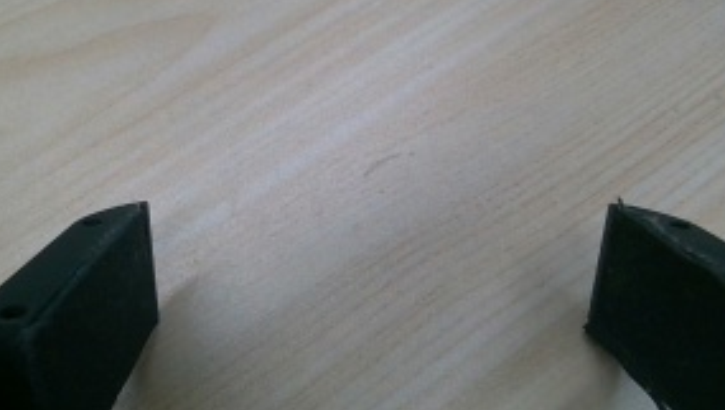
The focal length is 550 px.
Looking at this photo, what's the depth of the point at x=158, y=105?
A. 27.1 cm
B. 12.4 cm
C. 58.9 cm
B
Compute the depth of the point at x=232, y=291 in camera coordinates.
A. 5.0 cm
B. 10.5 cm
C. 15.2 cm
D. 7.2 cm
B
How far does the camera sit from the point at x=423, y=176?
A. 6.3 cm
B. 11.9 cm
B
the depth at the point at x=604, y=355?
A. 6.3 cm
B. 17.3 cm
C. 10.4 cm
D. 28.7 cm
C
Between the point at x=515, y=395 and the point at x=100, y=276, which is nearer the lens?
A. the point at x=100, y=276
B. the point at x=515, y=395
A
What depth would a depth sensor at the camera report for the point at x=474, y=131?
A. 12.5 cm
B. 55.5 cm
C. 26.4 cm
A
